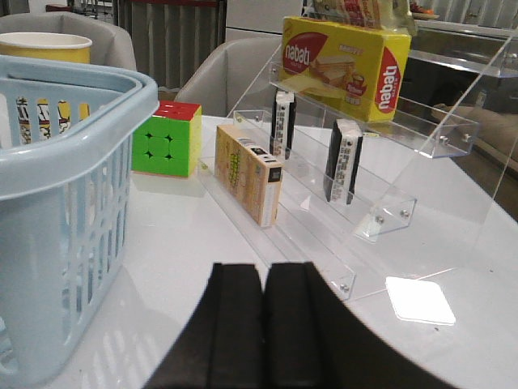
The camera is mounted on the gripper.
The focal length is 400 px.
### What width must the gripper clear to close on the yellow box @ [346, 66]? Reply in plain English.
Somewhere near 91 millimeters.

### Estimate the true distance between the cube @ [166, 138] and the beige box @ [249, 173]. Reply in plain English.
Approximately 155 millimeters.

### From the camera's point of view, is the cube or the beige box @ [249, 173] farther away? Reply in plain English.
The cube.

